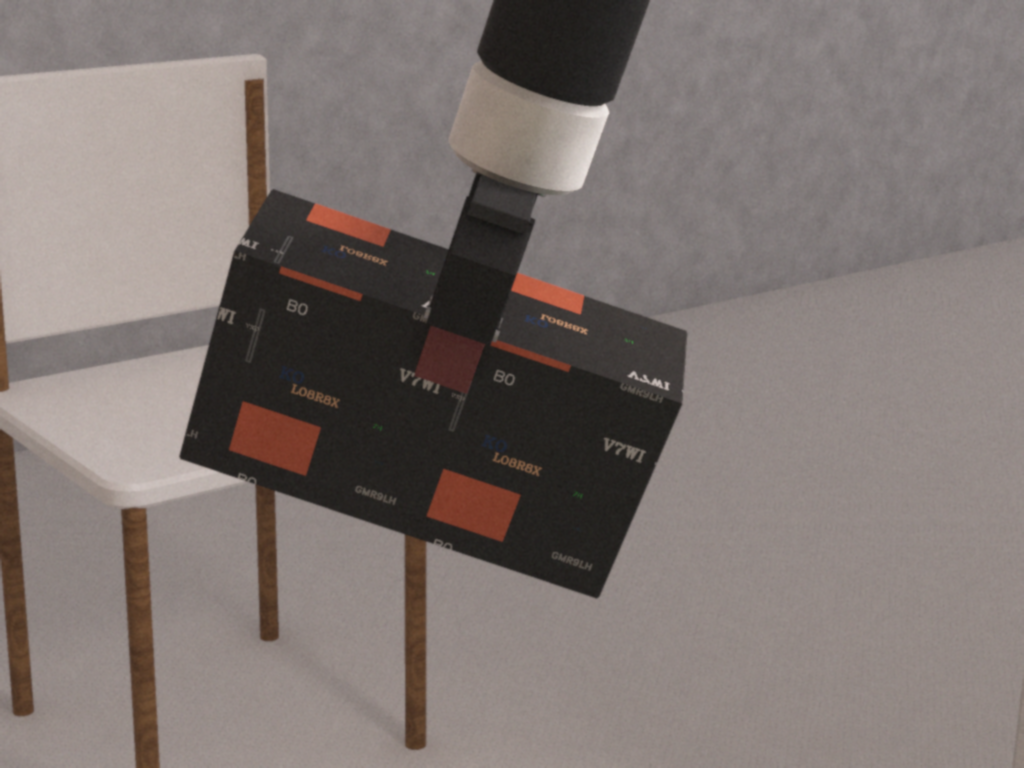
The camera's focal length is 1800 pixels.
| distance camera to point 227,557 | 10 ft |
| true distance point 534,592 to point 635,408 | 7 ft |
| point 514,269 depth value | 2 ft |
